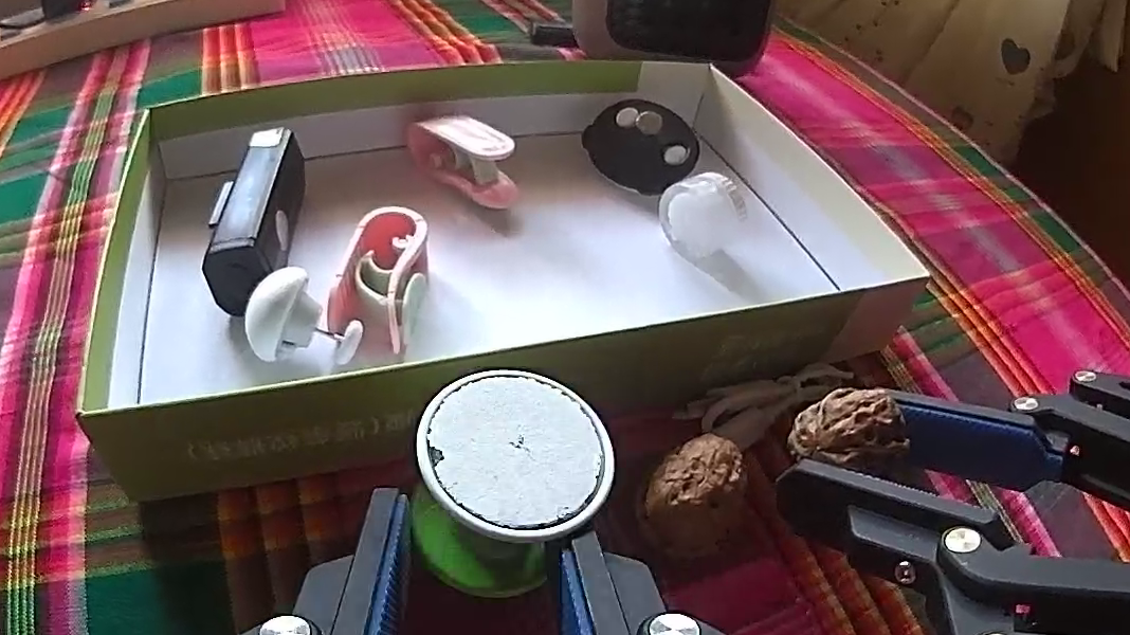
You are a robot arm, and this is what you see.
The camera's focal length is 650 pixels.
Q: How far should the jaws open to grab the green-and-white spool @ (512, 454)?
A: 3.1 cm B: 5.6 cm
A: A
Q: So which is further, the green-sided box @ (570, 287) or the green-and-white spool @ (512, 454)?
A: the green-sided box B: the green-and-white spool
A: A
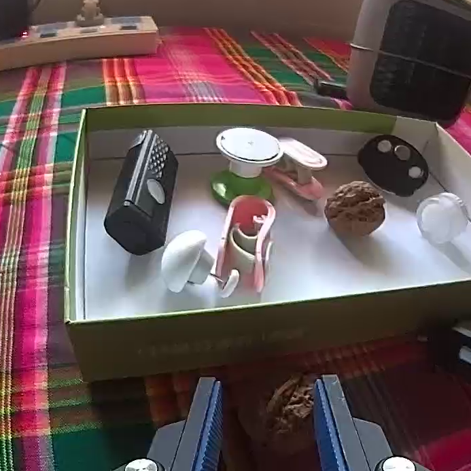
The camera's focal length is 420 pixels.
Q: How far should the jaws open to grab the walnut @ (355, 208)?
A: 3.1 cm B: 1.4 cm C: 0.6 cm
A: A
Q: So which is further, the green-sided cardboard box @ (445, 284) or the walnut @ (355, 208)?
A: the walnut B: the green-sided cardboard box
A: A
